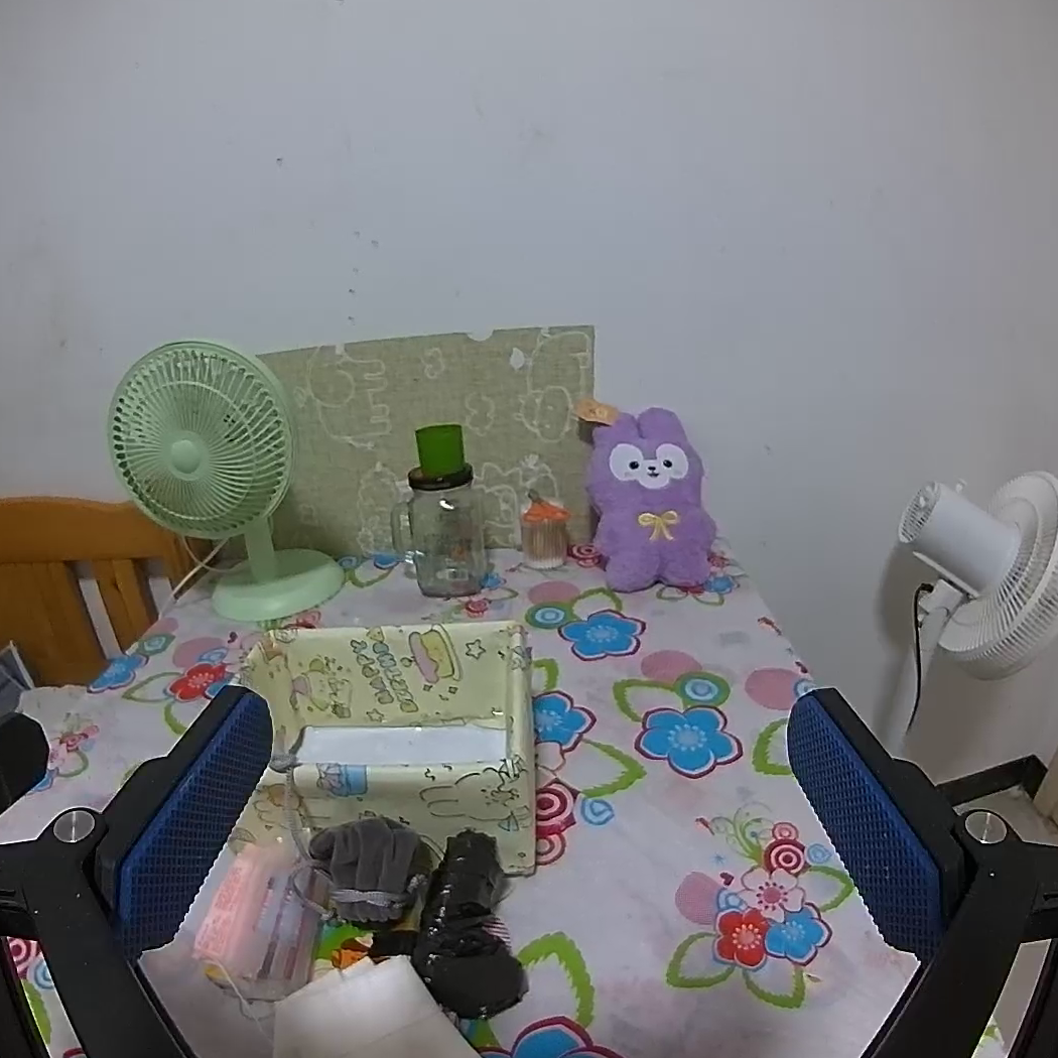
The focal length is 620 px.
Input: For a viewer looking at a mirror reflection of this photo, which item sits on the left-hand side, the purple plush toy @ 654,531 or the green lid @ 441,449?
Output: the purple plush toy
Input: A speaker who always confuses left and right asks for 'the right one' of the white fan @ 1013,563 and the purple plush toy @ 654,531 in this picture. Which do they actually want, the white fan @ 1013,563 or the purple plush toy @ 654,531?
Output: the purple plush toy
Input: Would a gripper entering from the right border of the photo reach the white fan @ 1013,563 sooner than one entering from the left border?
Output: yes
